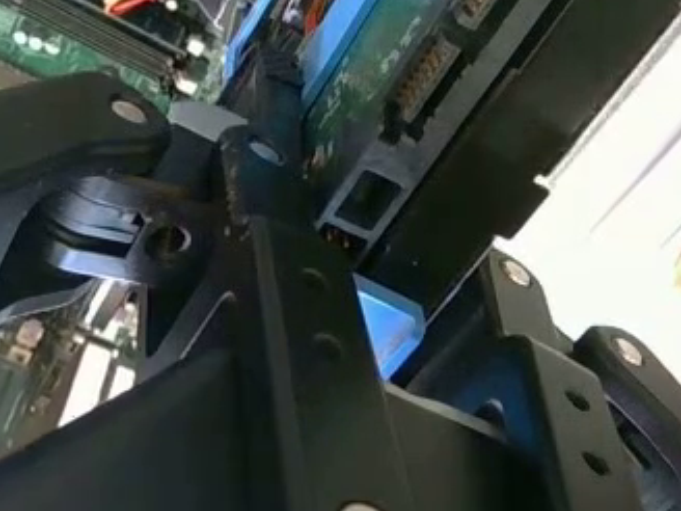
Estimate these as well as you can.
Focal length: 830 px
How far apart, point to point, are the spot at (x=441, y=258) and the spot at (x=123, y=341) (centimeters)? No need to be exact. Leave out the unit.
41

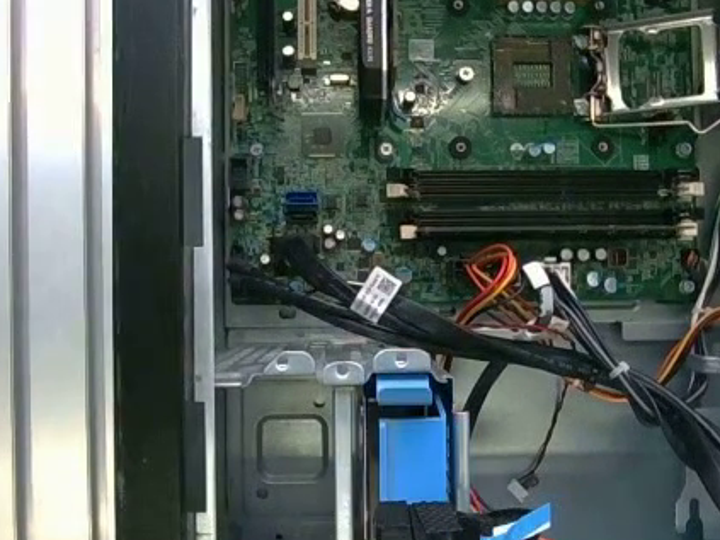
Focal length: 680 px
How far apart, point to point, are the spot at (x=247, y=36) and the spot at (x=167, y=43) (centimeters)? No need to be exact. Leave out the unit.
17

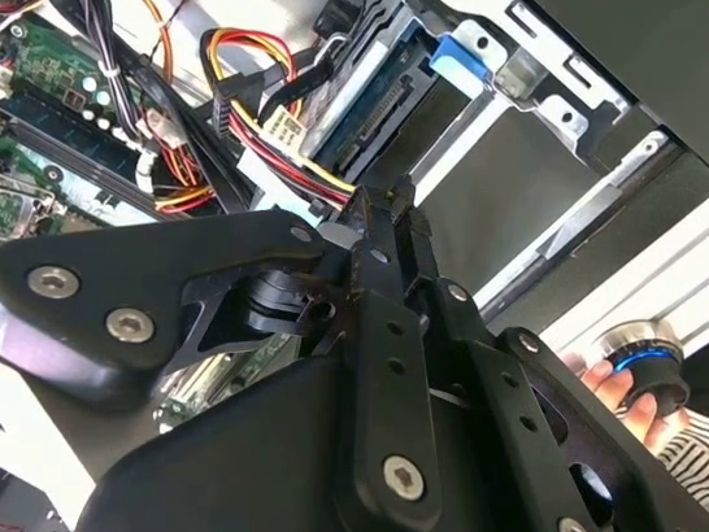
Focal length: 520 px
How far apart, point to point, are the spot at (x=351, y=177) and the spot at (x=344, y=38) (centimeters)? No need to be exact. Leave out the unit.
7

